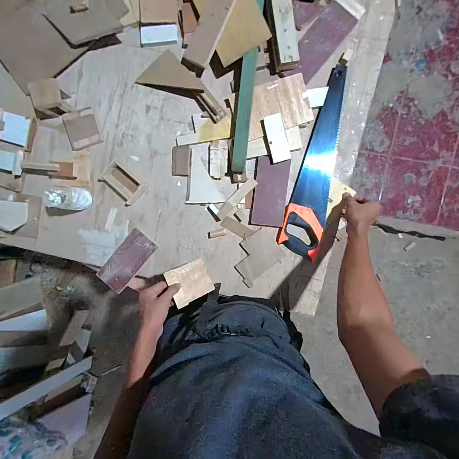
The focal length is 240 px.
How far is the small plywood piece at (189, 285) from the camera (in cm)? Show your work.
Edge pixels: (173, 301), (214, 284)
Actual span ≈ 10.6 cm
Apparent span = √((214 − 173)² + (301 − 284)²) = 44 px
Depth = focal length × actual span / apparent span = 240 × 10.6 / 44 = 57.8 cm
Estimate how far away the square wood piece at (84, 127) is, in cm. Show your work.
Edge pixels: (76, 110), (88, 147)
Actual span ≈ 11.4 cm
Apparent span = √((88 − 76)² + (147 − 110)²) = 39 px
Depth = focal length × actual span / apparent span = 240 × 11.4 / 39 = 70.2 cm
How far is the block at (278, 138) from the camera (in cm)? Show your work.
Edge pixels: (270, 115), (281, 162)
Actual span ≈ 13.2 cm
Apparent span = √((281 − 270)² + (162 − 115)²) = 48 px
Depth = focal length × actual span / apparent span = 240 × 13.2 / 48 = 66.0 cm
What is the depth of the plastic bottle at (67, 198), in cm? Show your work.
Edge pixels: (42, 198), (92, 199)
Actual span ≈ 14.0 cm
Apparent span = √((92 − 42)² + (199 − 198)²) = 50 px
Depth = focal length × actual span / apparent span = 240 × 14.0 / 50 = 67.2 cm
